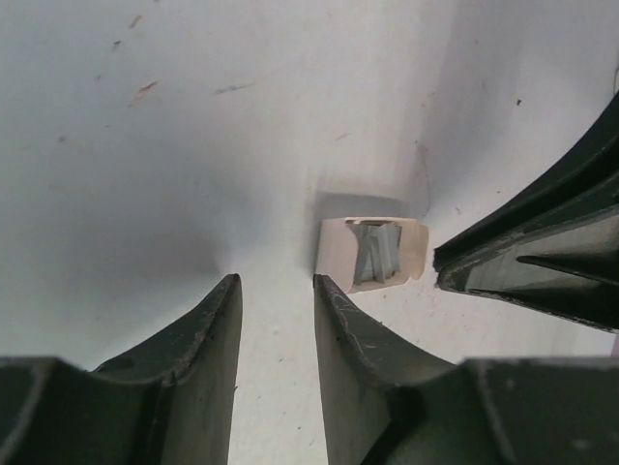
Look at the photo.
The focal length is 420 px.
direct distance the surface at x=359, y=61–the surface at x=289, y=193 (cm):
7
the surface at x=289, y=193 depth (cm):
17
dist the surface at x=205, y=153 to the surface at x=132, y=298 (cm):
5
spatial distance the surface at x=39, y=78 to the surface at x=121, y=71 (cm):
2
